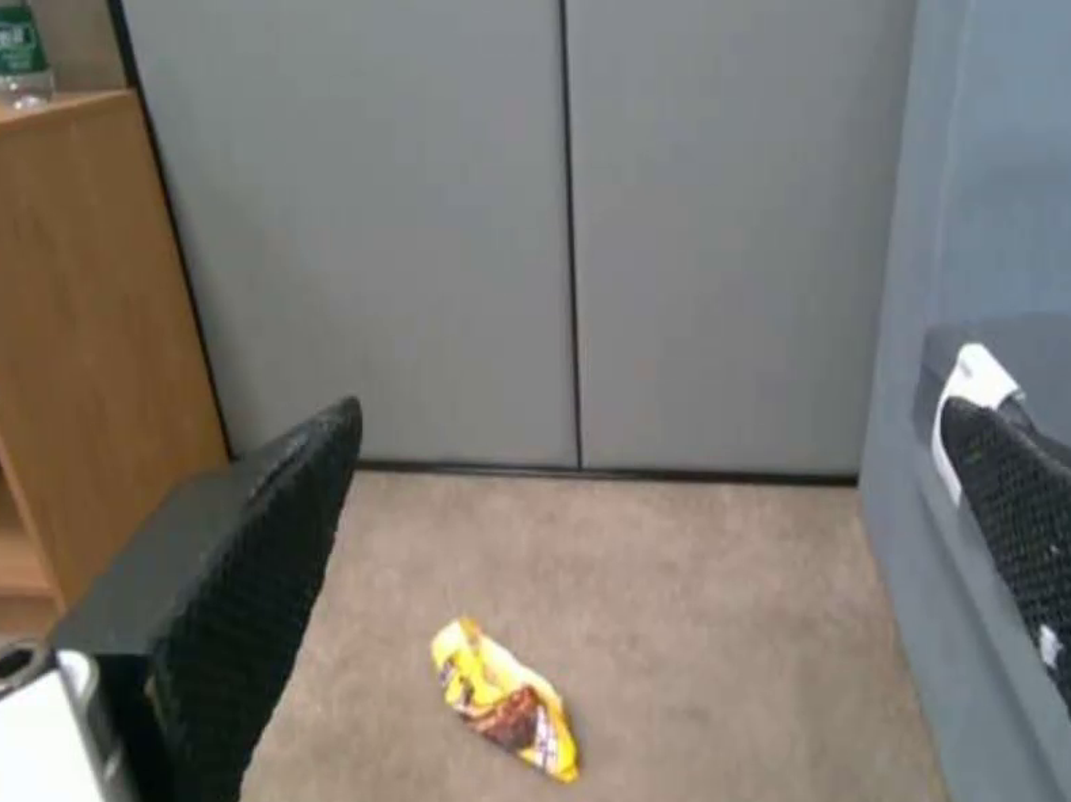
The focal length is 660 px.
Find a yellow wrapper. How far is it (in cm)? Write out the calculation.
Position in the image: (506, 702)
Endpoints: (432, 642), (576, 758)
Span in the image = sqrt((576 - 432)^2 + (758 - 642)^2) = 185 px
True span ≈ 18.8 cm
Depth = focal length * true span / span in the image = 660 * 18.8 / 185 = 67.1 cm
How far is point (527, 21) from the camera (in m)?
0.77
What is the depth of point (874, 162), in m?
0.78
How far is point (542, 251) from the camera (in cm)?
88.2
